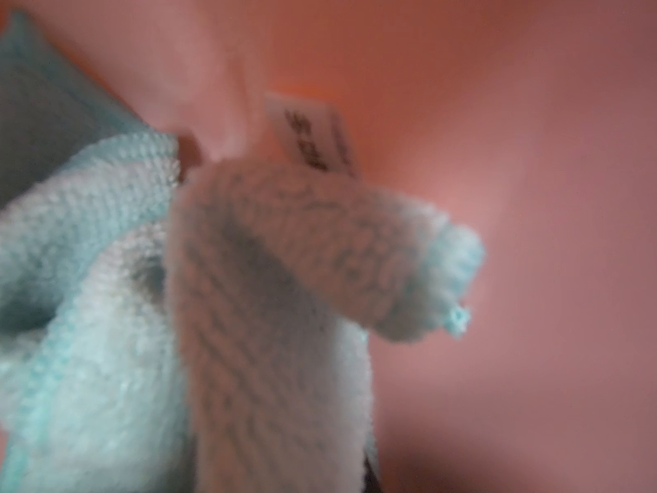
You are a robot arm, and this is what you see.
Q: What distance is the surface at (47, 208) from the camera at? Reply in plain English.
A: The depth is 6.0cm.
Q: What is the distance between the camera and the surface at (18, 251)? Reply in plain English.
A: 5.7cm.
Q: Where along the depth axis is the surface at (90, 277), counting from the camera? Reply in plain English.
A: 6.0cm, roughly.
